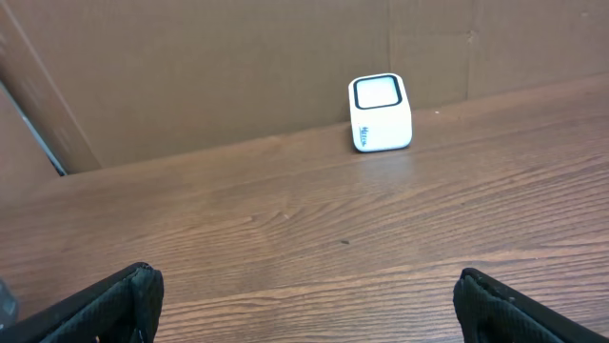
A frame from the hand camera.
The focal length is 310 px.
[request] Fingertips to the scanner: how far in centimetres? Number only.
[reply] 41.1
